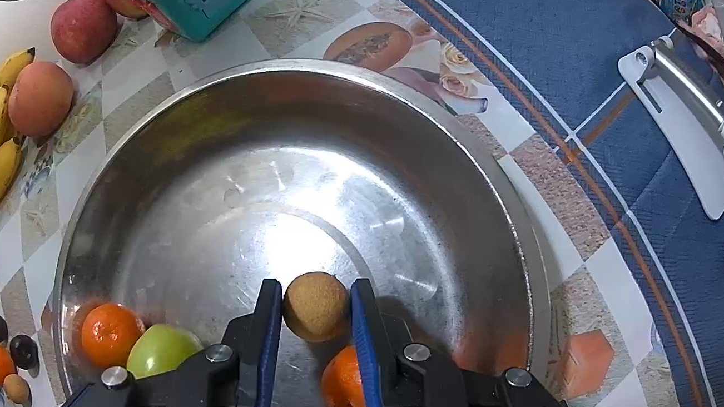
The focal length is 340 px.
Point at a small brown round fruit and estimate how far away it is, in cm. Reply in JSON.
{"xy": [315, 304], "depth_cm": 11.6}
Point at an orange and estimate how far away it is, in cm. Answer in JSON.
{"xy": [350, 395], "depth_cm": 10.1}
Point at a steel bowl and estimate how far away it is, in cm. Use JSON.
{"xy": [425, 131], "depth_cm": 12.4}
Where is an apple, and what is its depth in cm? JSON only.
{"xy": [161, 351], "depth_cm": 12.6}
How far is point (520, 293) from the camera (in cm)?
9.6
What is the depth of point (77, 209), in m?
0.16
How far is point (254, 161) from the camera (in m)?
0.17
